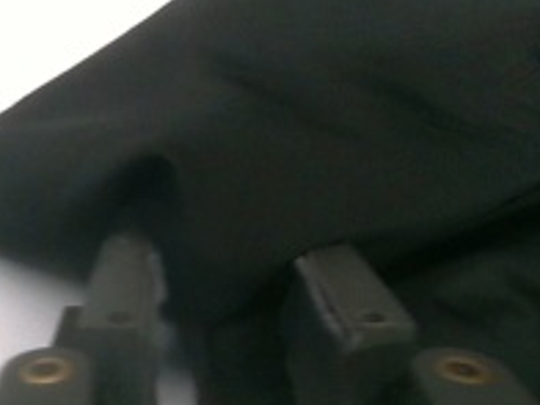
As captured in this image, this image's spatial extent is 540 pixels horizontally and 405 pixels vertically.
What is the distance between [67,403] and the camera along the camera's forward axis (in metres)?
0.060

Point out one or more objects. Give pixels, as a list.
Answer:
- black cloth (406, 86)

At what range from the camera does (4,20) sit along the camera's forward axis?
0.489ft

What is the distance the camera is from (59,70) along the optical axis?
147 millimetres

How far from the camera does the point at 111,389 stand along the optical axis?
7.0 cm

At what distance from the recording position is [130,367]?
71mm

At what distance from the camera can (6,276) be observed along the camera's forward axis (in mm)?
102

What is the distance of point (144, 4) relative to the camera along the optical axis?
167 mm

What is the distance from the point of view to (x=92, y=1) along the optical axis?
0.162m
